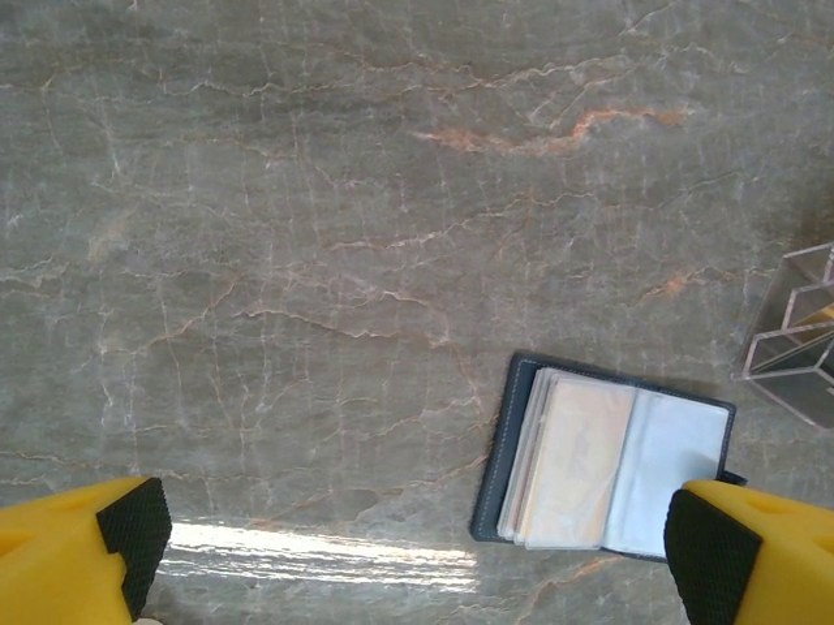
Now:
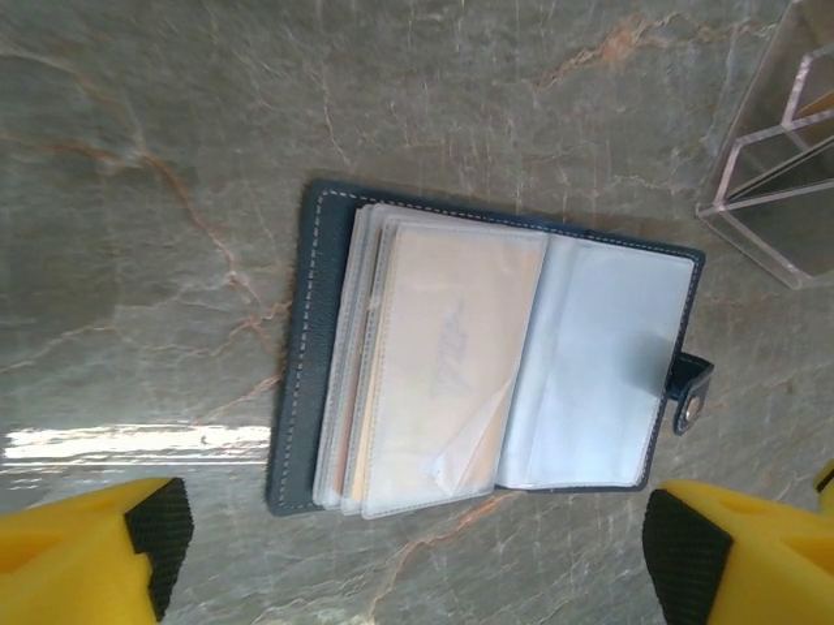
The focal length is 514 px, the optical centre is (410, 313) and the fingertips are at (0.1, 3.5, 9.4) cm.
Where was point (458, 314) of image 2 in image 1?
[585, 430]
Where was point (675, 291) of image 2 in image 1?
[716, 428]
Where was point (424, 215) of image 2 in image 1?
[570, 374]
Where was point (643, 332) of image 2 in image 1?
[696, 453]
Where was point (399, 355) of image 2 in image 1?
[552, 450]
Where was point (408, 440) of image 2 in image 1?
[553, 502]
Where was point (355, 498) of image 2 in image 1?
[522, 534]
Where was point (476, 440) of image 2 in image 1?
[591, 510]
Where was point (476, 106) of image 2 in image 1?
[596, 317]
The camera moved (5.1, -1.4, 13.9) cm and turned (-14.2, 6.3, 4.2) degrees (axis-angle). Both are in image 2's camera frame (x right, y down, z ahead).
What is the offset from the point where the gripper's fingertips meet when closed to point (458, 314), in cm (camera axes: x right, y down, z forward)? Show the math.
In image 1: (585, 430)
Lens distortion: small
With the camera's turn undone = (585, 430) rotated by (14.2, -6.3, -4.2) degrees = (524, 289)
Parallax in x = 524 - 458 = 66 px
Pixels from centre = 524 - 410 = 114 px
Depth = (focal length · move right - pixels from centre · move ahead) / parallax = (514 · 5.1 - 114 · 13.9) / 66 = (2621.4 - 1584.6) / 66 = 1036.8 / 66 = 15.7 cm
Right of the camera = (x - centre x) · depth / focal length = (458 - 410) · 15.7 / 514 = 1.5 cm
Down from the camera = (y - centre y) · depth / focal length = (314 - 313) · 15.7 / 514 = 0.0 cm
Offset = (right, down, depth) - fingertips = (1.5, 0.0, 15.7) - (0.1, 3.5, 9.4) = (1.4, -3.5, 6.3) cm
Would the fingertips close on that exact spot? no
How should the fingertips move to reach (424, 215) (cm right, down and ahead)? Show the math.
In image 1: (570, 374)
Lens distortion: small
With the camera's turn undone = (570, 374) rotated by (14.2, -6.3, -4.2) degrees = (509, 236)
Parallax in x = 509 - 424 = 85 px
Pixels from centre = 509 - 410 = 99 px
Depth = (focal length · move right - pixels from centre · move ahead) / parallax = (514 · 5.1 - 99 · 13.9) / 85 = (2621.4 - 1376.1) / 85 = 1245.3 / 85 = 14.7 cm
Right of the camera = (x - centre x) · depth / focal length = (424 - 410) · 14.7 / 514 = 0.4 cm
Down from the camera = (y - centre y) · depth / focal length = (215 - 313) · 14.7 / 514 = -2.8 cm
Offset = (right, down, depth) - fingertips = (0.4, -2.8, 14.7) - (0.1, 3.5, 9.4) = (0.3, -6.3, 5.3) cm
Would the fingertips close on that exact spot? no
